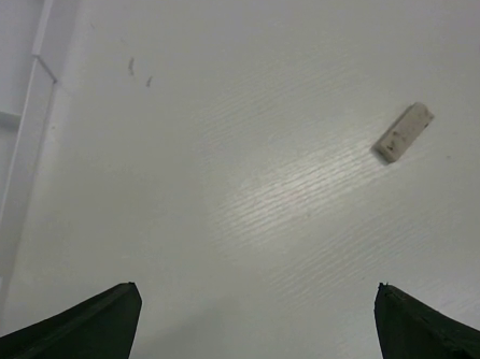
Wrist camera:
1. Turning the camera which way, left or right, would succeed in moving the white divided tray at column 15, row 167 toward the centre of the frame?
left
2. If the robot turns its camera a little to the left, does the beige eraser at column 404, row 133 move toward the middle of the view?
no
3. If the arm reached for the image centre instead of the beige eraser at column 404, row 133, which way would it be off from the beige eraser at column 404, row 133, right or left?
left
